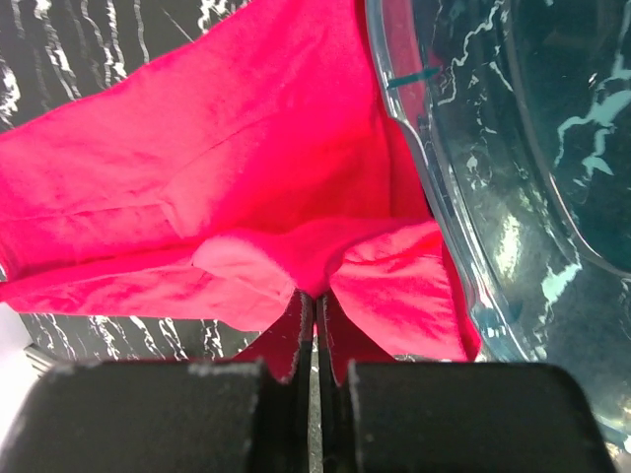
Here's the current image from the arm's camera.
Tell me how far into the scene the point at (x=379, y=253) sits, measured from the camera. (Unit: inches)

9.4

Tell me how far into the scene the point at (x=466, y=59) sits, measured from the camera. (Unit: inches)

7.4

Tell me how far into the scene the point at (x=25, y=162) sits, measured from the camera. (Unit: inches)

15.7

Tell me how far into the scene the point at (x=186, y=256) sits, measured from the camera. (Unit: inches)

13.3

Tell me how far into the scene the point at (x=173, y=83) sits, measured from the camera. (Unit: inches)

10.5

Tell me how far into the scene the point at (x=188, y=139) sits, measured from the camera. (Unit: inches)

11.2

